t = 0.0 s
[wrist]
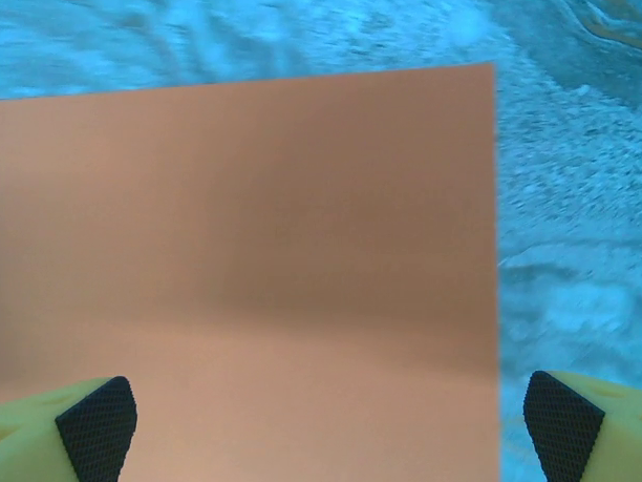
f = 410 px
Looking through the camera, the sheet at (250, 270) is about 13.7 cm away.
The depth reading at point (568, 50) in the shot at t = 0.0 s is 12.1 cm.
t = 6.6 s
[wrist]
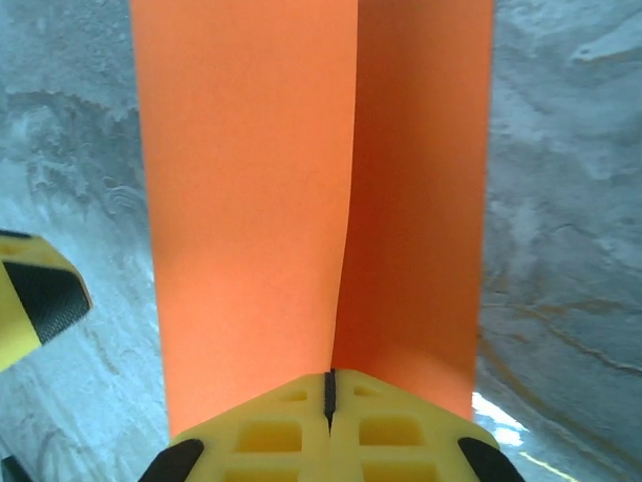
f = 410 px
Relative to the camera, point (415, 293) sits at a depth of 10.4 cm.
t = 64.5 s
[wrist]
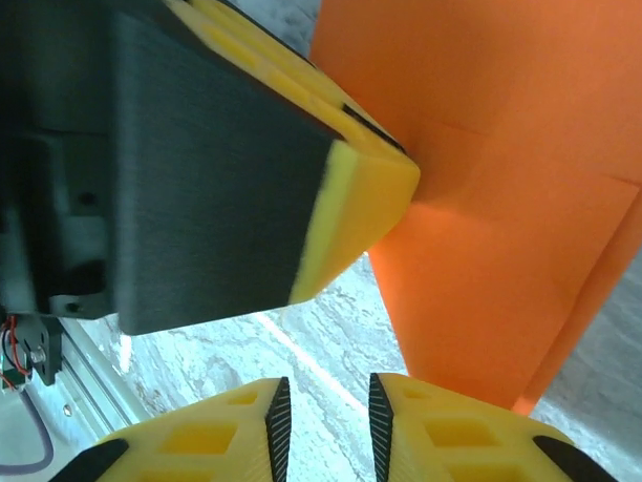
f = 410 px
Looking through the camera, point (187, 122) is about 5.9 cm away.
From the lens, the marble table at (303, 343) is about 14.6 cm away.
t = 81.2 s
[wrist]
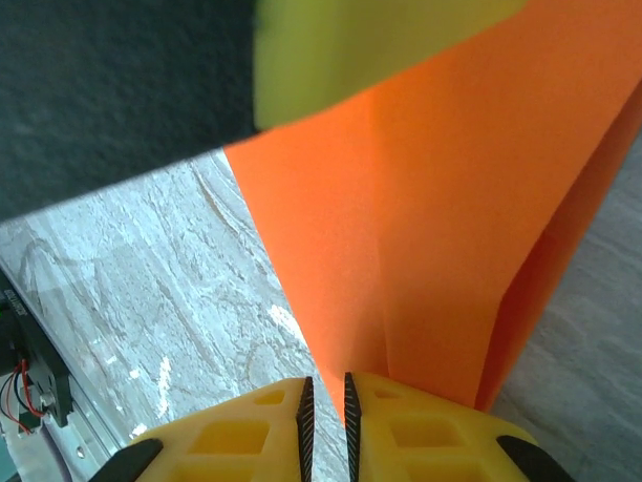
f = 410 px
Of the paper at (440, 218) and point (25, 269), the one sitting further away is point (25, 269).
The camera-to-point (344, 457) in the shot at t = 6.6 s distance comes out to 5.9 cm.
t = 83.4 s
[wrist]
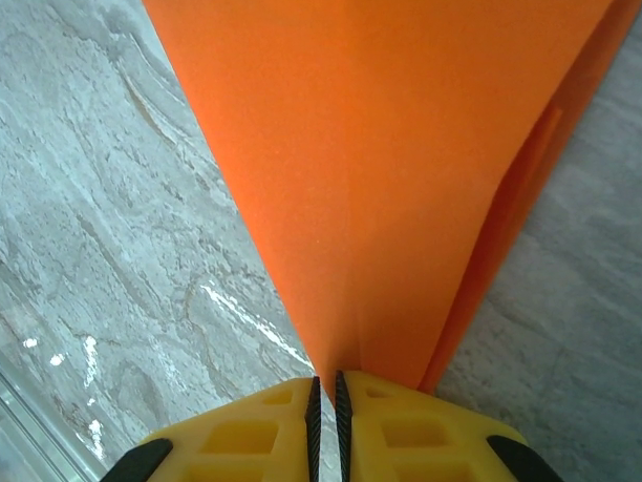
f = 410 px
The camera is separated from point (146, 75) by 10.3 cm.
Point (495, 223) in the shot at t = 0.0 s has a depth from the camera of 12.5 cm.
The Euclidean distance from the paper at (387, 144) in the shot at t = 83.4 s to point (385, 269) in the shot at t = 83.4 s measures 2.3 cm.
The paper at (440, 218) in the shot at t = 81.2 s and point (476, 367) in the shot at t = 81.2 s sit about 2.9 cm from each other.
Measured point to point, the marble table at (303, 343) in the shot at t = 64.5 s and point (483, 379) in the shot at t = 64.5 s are 6.3 cm apart.
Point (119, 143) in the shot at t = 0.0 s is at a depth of 14.5 cm.
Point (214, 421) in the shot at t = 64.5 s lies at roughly 7.1 cm from the camera.
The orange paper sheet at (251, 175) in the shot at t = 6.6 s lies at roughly 14.0 cm from the camera.
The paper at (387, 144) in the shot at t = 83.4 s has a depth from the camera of 6.9 cm.
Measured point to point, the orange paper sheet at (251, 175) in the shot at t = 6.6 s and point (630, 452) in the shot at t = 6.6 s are 12.2 cm apart.
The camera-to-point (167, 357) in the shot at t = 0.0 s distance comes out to 14.2 cm.
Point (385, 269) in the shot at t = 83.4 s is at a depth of 7.7 cm.
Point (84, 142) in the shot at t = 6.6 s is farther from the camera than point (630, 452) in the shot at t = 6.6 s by 14.3 cm.
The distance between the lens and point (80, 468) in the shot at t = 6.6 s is 30.2 cm.
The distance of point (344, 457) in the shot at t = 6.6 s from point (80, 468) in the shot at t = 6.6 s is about 33.3 cm.
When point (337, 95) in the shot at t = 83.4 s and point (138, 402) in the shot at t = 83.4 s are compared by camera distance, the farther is point (138, 402) in the shot at t = 83.4 s.
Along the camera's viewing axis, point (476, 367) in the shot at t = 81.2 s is 7.7 cm out.
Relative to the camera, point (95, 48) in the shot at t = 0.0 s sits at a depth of 14.7 cm.
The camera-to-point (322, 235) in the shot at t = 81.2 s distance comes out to 9.4 cm.
